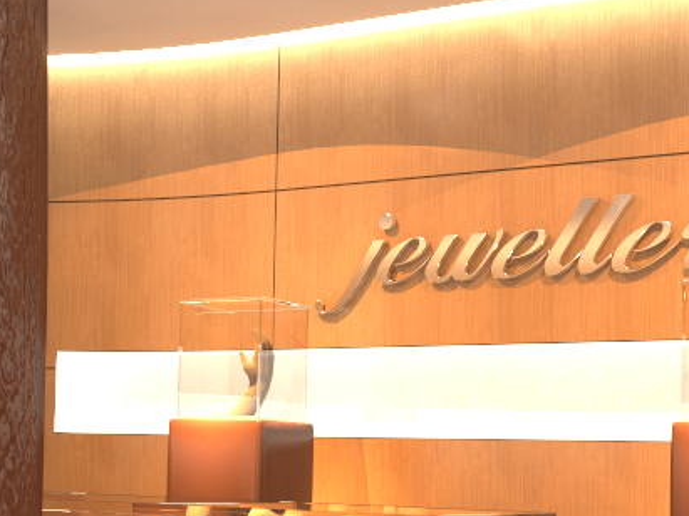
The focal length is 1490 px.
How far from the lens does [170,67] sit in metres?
7.33

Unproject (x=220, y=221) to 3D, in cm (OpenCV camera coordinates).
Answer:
(-59, -17, 712)

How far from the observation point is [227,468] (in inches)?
236

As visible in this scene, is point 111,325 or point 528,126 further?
point 111,325

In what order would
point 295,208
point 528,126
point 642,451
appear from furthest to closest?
point 295,208, point 528,126, point 642,451

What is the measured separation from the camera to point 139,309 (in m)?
7.19

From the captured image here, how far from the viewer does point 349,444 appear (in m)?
6.66

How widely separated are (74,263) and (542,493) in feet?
8.47

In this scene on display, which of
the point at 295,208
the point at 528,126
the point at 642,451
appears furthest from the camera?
the point at 295,208

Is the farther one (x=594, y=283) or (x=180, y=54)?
(x=180, y=54)

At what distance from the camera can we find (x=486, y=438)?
6375 mm

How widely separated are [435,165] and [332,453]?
1.36 m

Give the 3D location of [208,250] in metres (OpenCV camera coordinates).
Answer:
(-0.65, -0.04, 7.12)

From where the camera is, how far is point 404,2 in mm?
6562

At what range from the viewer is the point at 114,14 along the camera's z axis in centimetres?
671

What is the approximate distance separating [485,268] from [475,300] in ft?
0.47

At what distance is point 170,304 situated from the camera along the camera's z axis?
23.5ft

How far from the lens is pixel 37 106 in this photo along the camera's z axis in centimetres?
31

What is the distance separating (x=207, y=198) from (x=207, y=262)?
31cm

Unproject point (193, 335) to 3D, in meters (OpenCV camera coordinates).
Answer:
(-0.63, 0.32, 6.20)

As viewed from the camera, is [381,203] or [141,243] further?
[141,243]

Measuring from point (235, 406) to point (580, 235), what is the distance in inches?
62.6

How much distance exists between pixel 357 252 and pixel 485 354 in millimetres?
774
